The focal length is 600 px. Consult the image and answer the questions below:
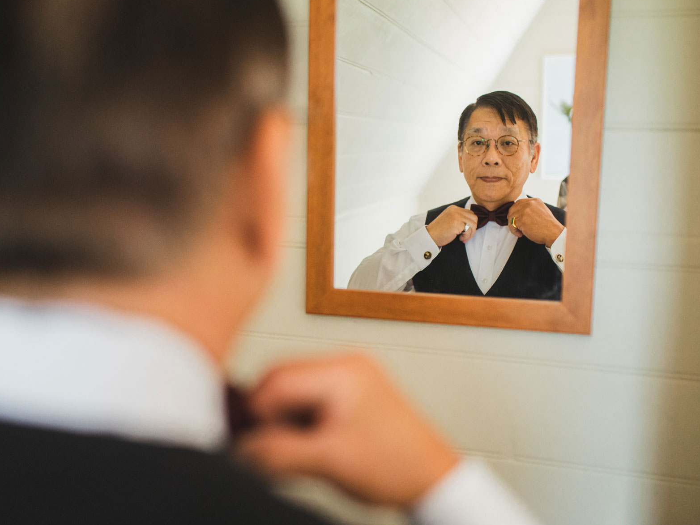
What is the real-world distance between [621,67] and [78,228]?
4.01ft

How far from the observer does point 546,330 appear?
1.32 metres

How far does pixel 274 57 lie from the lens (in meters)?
0.34

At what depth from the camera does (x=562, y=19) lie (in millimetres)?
1226

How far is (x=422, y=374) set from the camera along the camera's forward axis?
1420 millimetres

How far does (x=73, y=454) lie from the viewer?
280 mm

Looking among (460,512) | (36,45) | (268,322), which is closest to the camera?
(36,45)

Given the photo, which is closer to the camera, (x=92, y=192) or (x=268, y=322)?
(x=92, y=192)

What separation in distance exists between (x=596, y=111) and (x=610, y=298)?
1.28 feet

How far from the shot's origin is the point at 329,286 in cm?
143

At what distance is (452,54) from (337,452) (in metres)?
1.09

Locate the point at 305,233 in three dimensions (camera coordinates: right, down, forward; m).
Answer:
(-0.11, -0.07, 1.44)

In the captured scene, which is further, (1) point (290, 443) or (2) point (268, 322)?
(2) point (268, 322)

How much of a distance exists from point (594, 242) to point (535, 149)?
229 mm

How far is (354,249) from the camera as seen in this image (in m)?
1.41

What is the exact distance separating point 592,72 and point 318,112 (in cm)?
58

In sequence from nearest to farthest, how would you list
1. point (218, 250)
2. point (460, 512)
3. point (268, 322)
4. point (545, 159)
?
point (218, 250), point (460, 512), point (545, 159), point (268, 322)

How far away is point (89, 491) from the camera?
27 cm

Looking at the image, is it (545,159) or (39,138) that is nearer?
(39,138)

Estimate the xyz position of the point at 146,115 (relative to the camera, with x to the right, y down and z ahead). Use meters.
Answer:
(-0.11, -0.08, 0.31)

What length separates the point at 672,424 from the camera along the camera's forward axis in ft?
4.26

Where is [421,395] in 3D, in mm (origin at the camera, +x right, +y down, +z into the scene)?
(169, 316, 1423)

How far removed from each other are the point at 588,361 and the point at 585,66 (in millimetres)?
619
